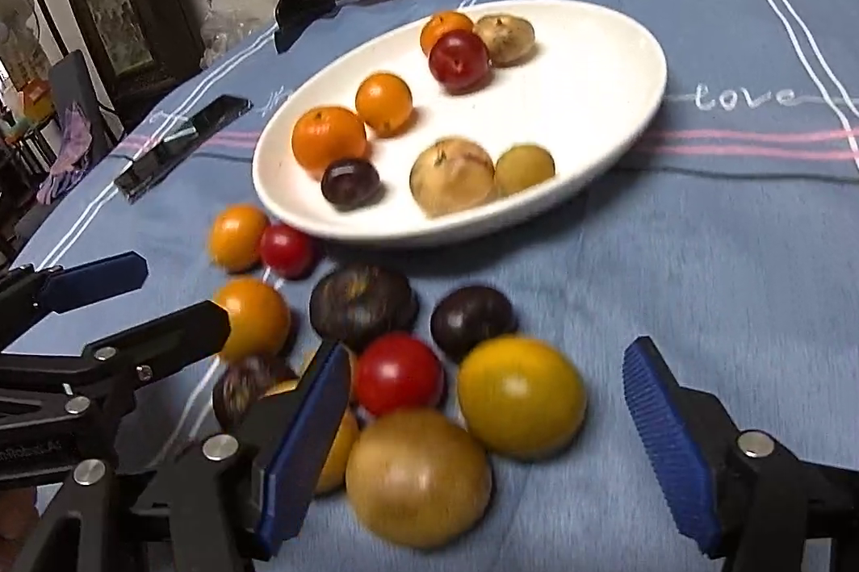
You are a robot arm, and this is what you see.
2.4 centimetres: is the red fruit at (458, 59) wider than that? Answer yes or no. Yes.
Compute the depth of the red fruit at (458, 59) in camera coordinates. 31.0 centimetres.
